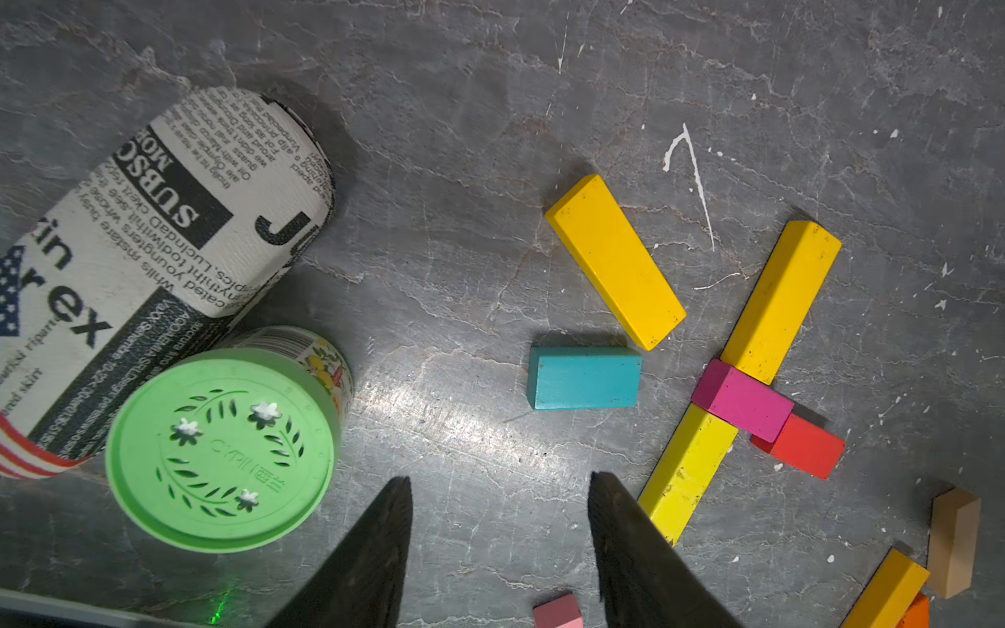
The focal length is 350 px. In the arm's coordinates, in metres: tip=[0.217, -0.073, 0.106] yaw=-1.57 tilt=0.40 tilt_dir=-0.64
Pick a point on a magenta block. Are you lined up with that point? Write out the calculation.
Magenta block: at (730, 395)
Going straight down, the gripper lands at: (457, 373)
Offset right in the picture ≈ 0.161 m
Offset up in the picture ≈ -0.021 m
Picture right, in the arm's axes = (cos(yaw), sin(yaw)) = (cos(-1.57), sin(-1.57)) = (0.001, -1.000)
Picture up, in the arm's axes = (-sin(yaw), cos(yaw)) = (1.000, 0.001)
Move = offset right · picture right + offset up · picture up = 0.161 · (0.001, -1.000) + (-0.021) · (1.000, 0.001) = (-0.021, -0.161) m
Goal = tip + move = (0.217, -0.073) + (-0.021, -0.161) = (0.196, -0.234) m
Distance to move = √((-0.021)² + (-0.161)²) = 0.162 m
Lined up (within 0.02 m)? 0.162 ≥ 0.02, so no
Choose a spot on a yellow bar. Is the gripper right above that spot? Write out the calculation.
Yellow bar: at (588, 219)
Going straight down, the gripper lands at: (457, 373)
Offset right in the picture ≈ 0.064 m
Offset up in the picture ≈ 0.076 m
Picture right, in the arm's axes = (cos(yaw), sin(yaw)) = (cos(-1.57), sin(-1.57)) = (0.001, -1.000)
Picture up, in the arm's axes = (-sin(yaw), cos(yaw)) = (1.000, 0.001)
Move = offset right · picture right + offset up · picture up = 0.064 · (0.001, -1.000) + 0.076 · (1.000, 0.001) = (0.076, -0.064) m
Goal = tip + move = (0.217, -0.073) + (0.076, -0.064) = (0.293, -0.137) m
Distance to move = √(0.076² + (-0.064)²) = 0.099 m
Lined up (within 0.02 m)? 0.099 ≥ 0.02, so no
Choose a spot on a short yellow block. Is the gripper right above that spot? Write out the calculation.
Short yellow block: at (696, 450)
Going straight down, the gripper lands at: (457, 373)
Offset right in the picture ≈ 0.142 m
Offset up in the picture ≈ -0.052 m
Picture right, in the arm's axes = (cos(yaw), sin(yaw)) = (cos(-1.57), sin(-1.57)) = (0.001, -1.000)
Picture up, in the arm's axes = (-sin(yaw), cos(yaw)) = (1.000, 0.001)
Move = offset right · picture right + offset up · picture up = 0.142 · (0.001, -1.000) + (-0.052) · (1.000, 0.001) = (-0.052, -0.142) m
Goal = tip + move = (0.217, -0.073) + (-0.052, -0.142) = (0.165, -0.215) m
Distance to move = √((-0.052)² + (-0.142)²) = 0.151 m
Lined up (within 0.02 m)? 0.151 ≥ 0.02, so no
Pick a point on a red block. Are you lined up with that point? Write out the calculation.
Red block: at (804, 446)
Going straight down, the gripper lands at: (457, 373)
Offset right in the picture ≈ 0.225 m
Offset up in the picture ≈ -0.060 m
Picture right, in the arm's axes = (cos(yaw), sin(yaw)) = (cos(-1.57), sin(-1.57)) = (0.001, -1.000)
Picture up, in the arm's axes = (-sin(yaw), cos(yaw)) = (1.000, 0.001)
Move = offset right · picture right + offset up · picture up = 0.225 · (0.001, -1.000) + (-0.060) · (1.000, 0.001) = (-0.060, -0.225) m
Goal = tip + move = (0.217, -0.073) + (-0.060, -0.225) = (0.157, -0.298) m
Distance to move = √((-0.060)² + (-0.225)²) = 0.233 m
Lined up (within 0.02 m)? 0.233 ≥ 0.02, so no
